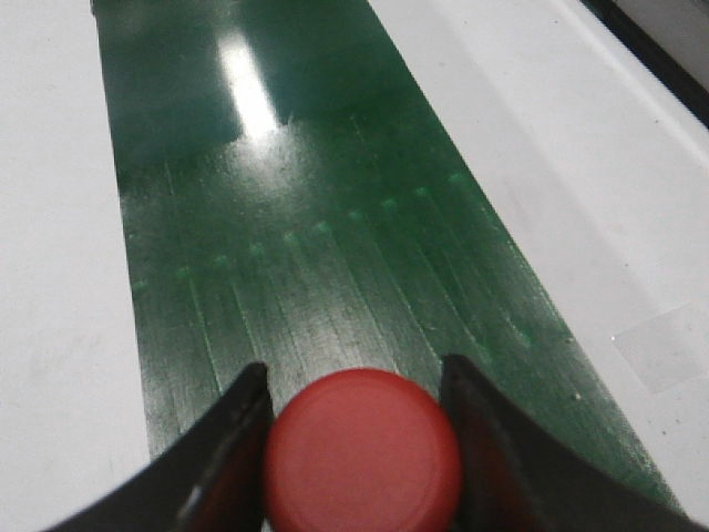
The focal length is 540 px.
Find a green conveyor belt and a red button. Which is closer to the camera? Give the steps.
Green conveyor belt: at (314, 233), depth ≈ 22.1 cm
Red button: at (362, 454), depth ≈ 9.7 cm
Comparison: 9.7 < 22.1
Closer: red button
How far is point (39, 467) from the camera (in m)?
0.25
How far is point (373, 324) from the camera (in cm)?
19.7
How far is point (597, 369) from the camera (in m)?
0.25
